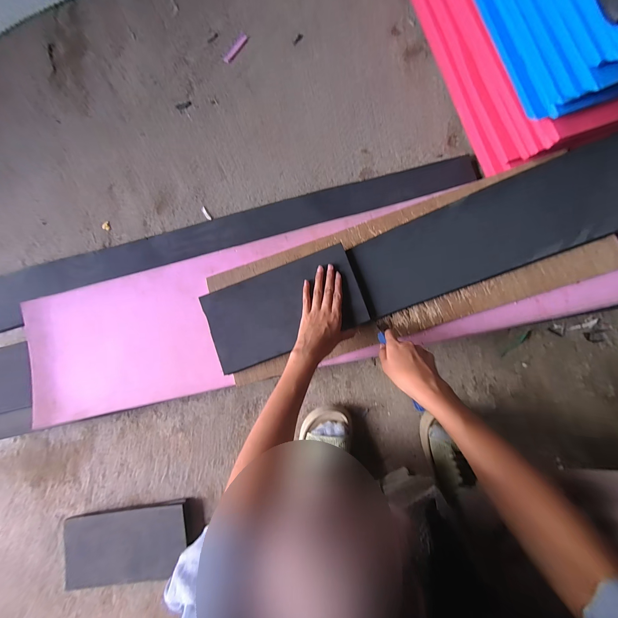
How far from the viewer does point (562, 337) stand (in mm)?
511

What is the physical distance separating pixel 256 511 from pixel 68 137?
1.028 m

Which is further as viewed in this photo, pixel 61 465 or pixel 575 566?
pixel 61 465

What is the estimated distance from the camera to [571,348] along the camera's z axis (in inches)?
19.98

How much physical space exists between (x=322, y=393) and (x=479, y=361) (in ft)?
1.072

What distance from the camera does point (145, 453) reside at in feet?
2.004

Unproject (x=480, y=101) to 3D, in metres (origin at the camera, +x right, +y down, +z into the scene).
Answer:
(0.323, -0.390, 0.499)

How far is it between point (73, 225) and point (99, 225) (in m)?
0.071

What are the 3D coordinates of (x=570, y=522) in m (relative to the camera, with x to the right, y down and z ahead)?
(0.233, 0.190, 0.237)

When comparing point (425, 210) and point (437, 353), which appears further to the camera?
point (437, 353)

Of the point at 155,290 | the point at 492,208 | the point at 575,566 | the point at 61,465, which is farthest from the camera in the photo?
the point at 61,465

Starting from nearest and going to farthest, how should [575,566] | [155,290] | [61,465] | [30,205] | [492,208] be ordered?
[575,566]
[492,208]
[155,290]
[61,465]
[30,205]

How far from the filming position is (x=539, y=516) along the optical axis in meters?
0.251

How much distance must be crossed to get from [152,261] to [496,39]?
2.563 feet

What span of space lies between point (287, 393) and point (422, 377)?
7.15 inches

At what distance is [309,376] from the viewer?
393mm

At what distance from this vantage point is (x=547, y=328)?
519 millimetres

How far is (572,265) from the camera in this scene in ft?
1.438

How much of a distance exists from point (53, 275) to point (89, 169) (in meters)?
0.293

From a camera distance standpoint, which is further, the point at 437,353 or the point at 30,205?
the point at 30,205

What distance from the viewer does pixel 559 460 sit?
500 mm

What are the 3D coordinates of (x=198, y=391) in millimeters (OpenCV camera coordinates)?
(-224, 167, 536)

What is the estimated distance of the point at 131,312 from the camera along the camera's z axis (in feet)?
1.807
